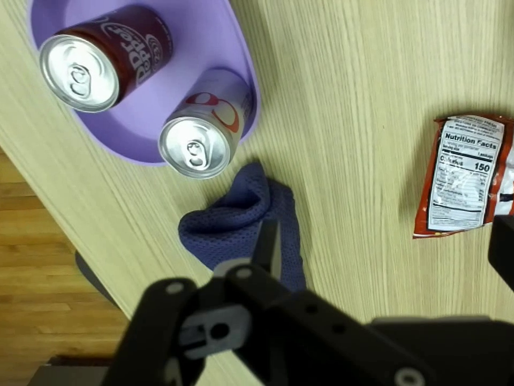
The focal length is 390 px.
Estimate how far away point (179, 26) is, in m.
0.35
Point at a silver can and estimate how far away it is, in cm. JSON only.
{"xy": [204, 132], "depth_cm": 28.9}
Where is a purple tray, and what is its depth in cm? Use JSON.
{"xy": [206, 43], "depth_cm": 35.4}
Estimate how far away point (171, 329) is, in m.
0.09
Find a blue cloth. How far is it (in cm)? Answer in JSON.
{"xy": [228, 238], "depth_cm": 40.4}
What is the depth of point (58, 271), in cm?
171.1
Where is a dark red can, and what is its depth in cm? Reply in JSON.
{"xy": [110, 56], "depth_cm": 26.3}
